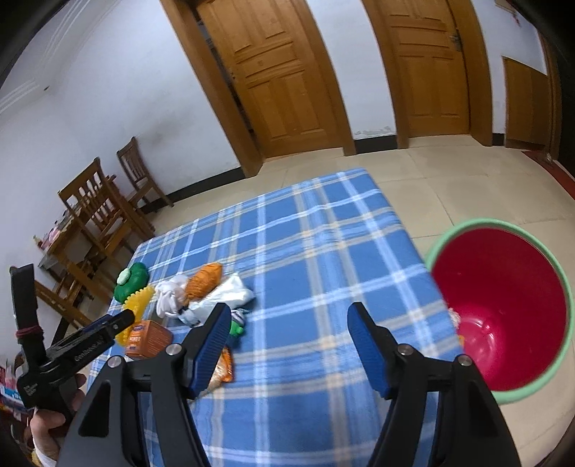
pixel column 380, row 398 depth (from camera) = 133 millimetres
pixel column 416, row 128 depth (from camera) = 1471 millimetres
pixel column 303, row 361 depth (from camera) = 179 millimetres
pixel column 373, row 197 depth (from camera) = 299 millimetres
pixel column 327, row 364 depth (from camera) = 170 millimetres
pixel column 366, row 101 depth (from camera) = 1250 millimetres
